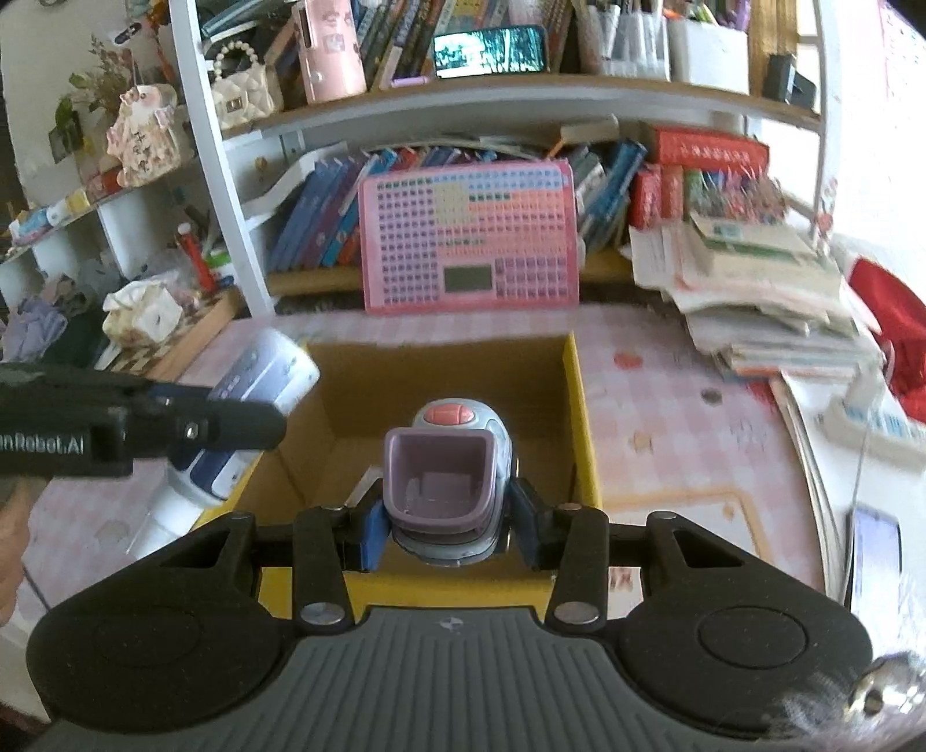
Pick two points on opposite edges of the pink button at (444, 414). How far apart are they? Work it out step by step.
Physical size: about 1.6 cm
Opposite edges: (425, 414), (474, 414)
Size in pixels = 474 - 425 = 49 px
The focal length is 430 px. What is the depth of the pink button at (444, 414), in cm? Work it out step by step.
Depth = focal length * physical size / size in pixels = 430 * 1.6 / 49 = 14.0 cm
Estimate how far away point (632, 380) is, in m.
0.46
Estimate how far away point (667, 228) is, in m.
0.57
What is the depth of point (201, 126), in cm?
49.8
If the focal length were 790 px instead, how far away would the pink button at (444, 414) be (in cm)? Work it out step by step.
Depth = focal length * physical size / size in pixels = 790 * 1.6 / 49 = 25.8 cm
